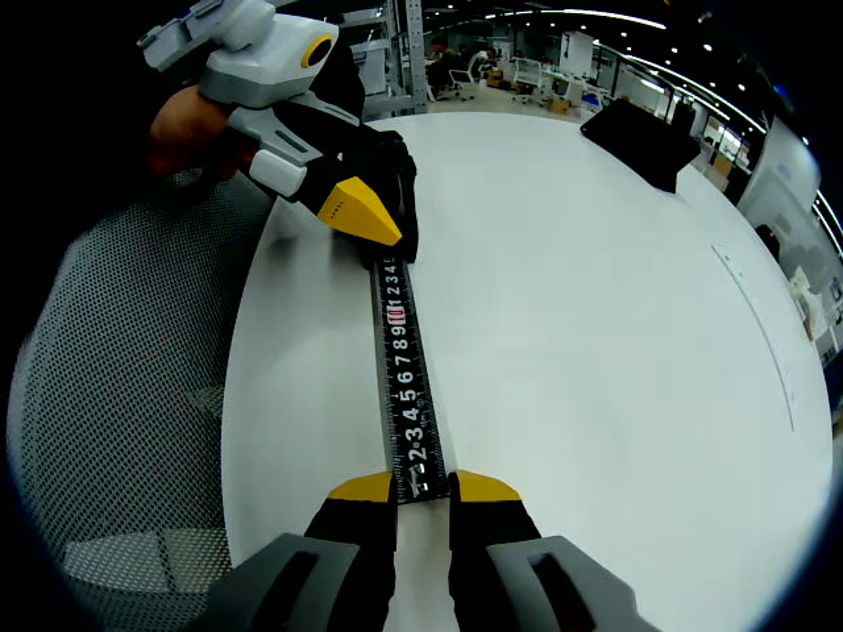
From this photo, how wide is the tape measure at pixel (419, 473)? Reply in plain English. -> Edge to edge, the tape measure at pixel (419, 473) spans 0.9 in.
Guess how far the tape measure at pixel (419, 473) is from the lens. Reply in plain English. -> The tape measure at pixel (419, 473) is at a depth of 4.2 in.
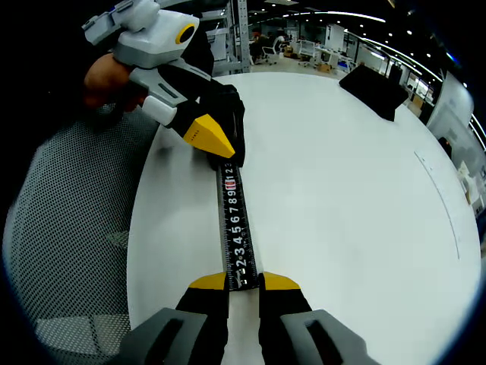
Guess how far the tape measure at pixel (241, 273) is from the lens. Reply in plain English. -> The tape measure at pixel (241, 273) is at a depth of 4.1 in.
